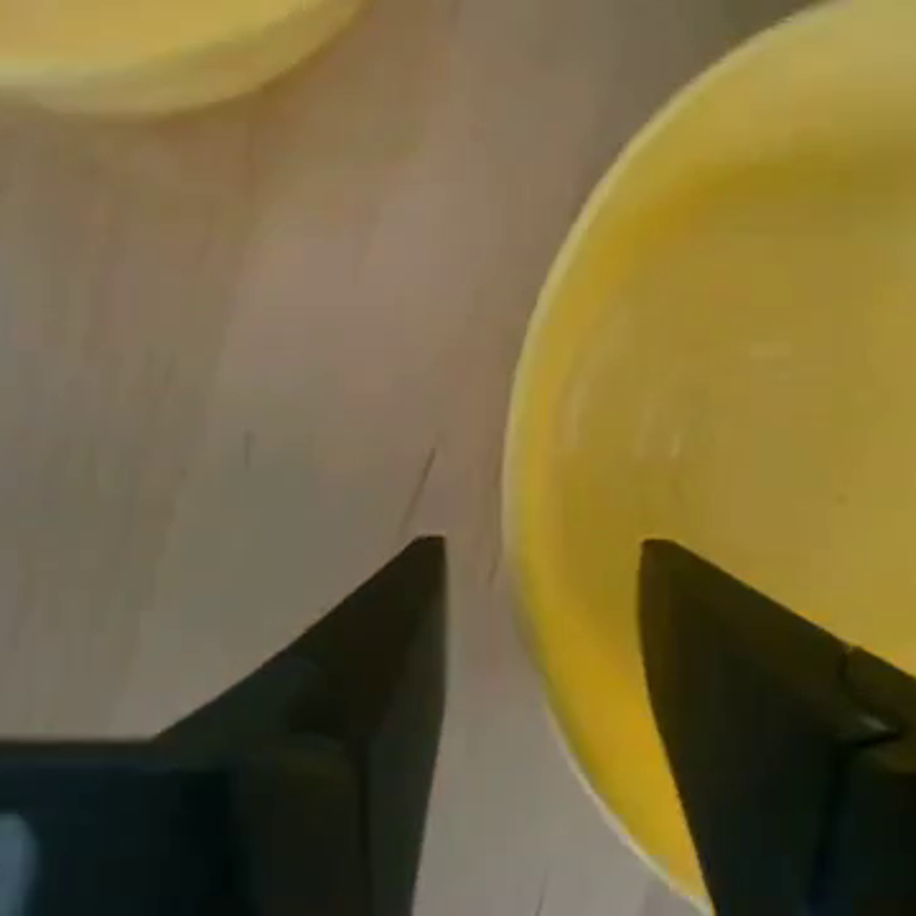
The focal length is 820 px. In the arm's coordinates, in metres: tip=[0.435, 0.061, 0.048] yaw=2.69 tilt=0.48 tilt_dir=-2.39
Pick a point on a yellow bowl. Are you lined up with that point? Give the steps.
Yellow bowl: pixel (899, 372)
Going straight down, the gripper lands at: (536, 588)
Gap right in the picture ≈ 0.066 m
Gap up in the picture ≈ 0.033 m
Picture right, in the arm's axes = (cos(yaw), sin(yaw)) = (cos(2.69), sin(2.69)) = (-0.900, 0.436)
Picture up, in the arm's axes = (-sin(yaw), cos(yaw)) = (-0.436, -0.900)
Move = gap right × picture right + gap up × picture up = 0.066 × (-0.900, 0.436) + 0.033 × (-0.436, -0.900) = (-0.074, -0.001) m
Goal = tip + move = (0.435, 0.061) + (-0.074, -0.001) = (0.361, 0.060) m
Distance to move = √((-0.074)² + (-0.001)²) = 0.074 m
Lined up (within 0.02 m)? 0.074 ≥ 0.02, so no
